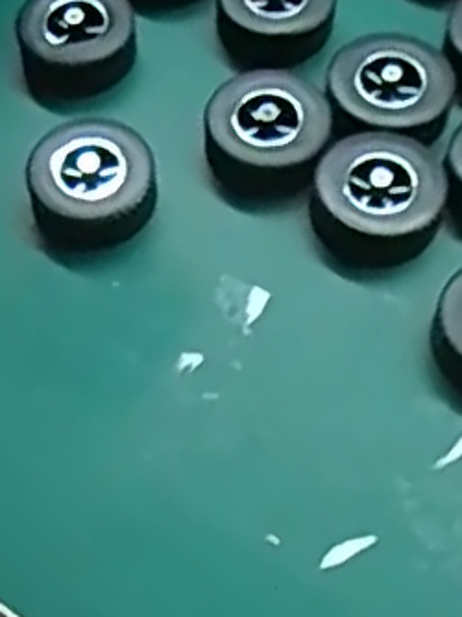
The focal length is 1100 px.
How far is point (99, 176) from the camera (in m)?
0.33
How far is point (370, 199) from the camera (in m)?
0.32
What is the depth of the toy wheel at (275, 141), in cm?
34.2
